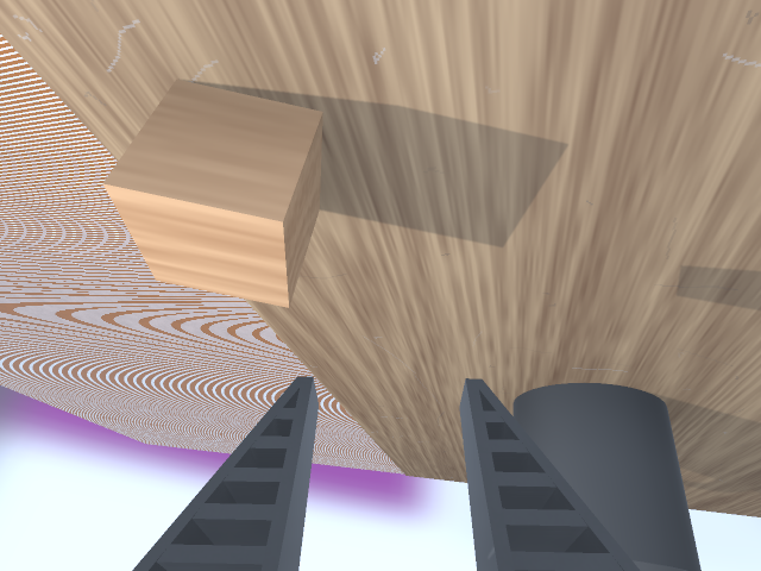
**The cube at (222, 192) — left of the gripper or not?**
yes

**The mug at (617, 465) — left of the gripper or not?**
no

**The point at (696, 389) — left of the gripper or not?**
no

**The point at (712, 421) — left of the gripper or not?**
no

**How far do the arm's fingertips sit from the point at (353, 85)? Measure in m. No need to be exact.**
Distance is 0.07 m.

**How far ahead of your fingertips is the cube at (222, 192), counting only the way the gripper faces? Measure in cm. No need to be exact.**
Around 2 cm to go.

